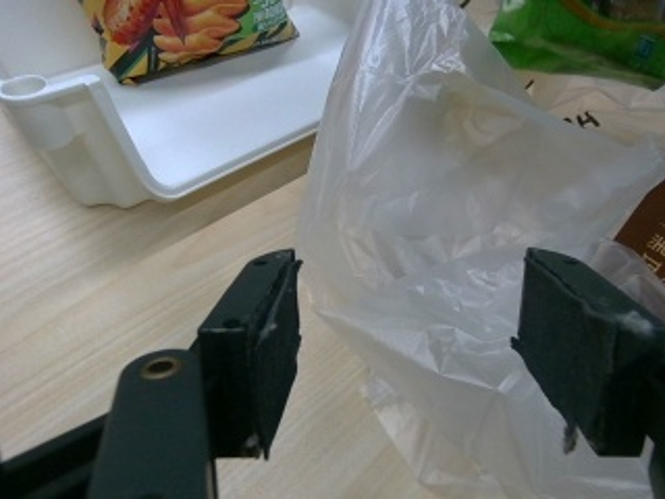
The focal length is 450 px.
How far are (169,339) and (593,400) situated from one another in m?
0.180

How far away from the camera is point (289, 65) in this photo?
370mm

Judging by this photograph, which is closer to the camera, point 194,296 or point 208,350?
point 208,350

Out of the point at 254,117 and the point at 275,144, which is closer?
the point at 275,144

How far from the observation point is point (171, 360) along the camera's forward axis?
2.72 inches

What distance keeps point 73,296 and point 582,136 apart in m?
0.225

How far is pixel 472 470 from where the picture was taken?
6.68 inches

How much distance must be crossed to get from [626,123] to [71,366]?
358mm

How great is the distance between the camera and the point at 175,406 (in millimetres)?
60

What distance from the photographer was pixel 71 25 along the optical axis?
0.340 meters

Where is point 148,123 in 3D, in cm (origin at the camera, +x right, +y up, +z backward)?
(-12.1, 8.4, -31.1)

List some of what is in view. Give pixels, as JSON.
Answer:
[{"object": "plastic bag", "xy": [433, 208]}]

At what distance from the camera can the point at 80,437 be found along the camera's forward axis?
0.212 feet

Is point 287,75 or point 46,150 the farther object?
point 287,75

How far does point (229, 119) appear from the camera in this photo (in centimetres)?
31.8

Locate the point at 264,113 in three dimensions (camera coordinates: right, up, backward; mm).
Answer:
(-47, 96, -324)

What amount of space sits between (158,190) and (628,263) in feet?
0.680

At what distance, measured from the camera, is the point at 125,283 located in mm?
229
